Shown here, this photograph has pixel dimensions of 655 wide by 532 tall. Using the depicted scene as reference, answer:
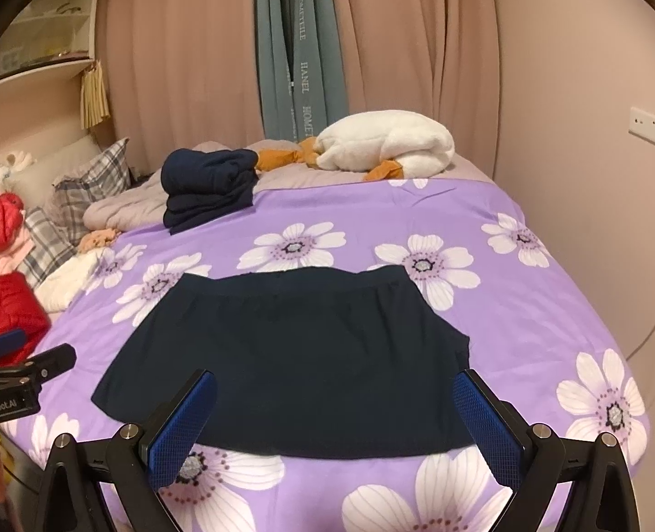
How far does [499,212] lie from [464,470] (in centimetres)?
69.8

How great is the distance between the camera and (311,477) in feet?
0.794

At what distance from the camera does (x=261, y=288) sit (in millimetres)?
487

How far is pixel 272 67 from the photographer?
1.180 m

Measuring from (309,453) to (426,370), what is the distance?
0.166 metres

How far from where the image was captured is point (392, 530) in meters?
0.180

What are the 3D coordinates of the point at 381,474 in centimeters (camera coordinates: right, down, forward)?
(5.6, 22.1, 23.7)

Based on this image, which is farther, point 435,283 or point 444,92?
point 444,92

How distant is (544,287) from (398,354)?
37.8 cm

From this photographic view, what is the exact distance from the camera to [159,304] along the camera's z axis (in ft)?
1.541

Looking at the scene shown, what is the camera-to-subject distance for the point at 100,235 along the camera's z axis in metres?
0.834

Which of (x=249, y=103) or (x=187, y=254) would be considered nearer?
(x=187, y=254)

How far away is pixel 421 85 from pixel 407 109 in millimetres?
165

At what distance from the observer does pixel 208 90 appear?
4.062ft

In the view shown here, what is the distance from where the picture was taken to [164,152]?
4.667 feet

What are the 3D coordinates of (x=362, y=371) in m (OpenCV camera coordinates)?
(0.042, 0.125, 0.319)

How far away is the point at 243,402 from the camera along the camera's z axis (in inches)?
12.35

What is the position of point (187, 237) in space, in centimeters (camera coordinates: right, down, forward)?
(-41.4, -9.1, 76.2)

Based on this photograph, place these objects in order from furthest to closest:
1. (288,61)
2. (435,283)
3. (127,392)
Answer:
1. (288,61)
2. (435,283)
3. (127,392)

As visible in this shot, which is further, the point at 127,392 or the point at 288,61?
the point at 288,61

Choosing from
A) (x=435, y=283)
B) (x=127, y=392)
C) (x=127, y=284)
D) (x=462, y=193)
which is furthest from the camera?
(x=462, y=193)

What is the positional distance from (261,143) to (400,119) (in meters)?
0.829

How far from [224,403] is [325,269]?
291mm
